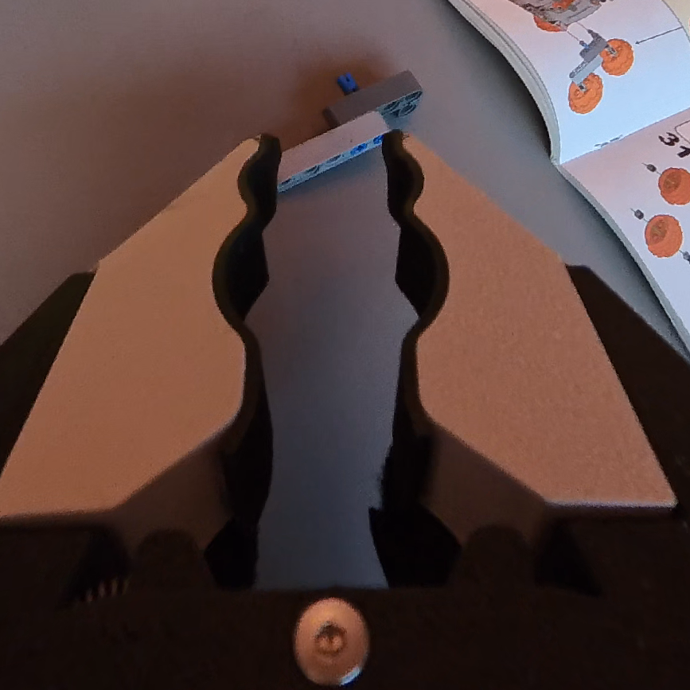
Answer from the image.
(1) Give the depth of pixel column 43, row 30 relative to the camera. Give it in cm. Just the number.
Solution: 17.1
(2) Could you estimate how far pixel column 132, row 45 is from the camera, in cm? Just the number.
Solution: 17.7
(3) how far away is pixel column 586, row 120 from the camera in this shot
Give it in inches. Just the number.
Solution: 7.9
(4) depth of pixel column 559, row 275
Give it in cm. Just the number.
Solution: 9.4
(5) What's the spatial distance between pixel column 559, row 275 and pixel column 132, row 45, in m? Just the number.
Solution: 0.150
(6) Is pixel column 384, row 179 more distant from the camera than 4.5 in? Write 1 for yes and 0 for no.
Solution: 1
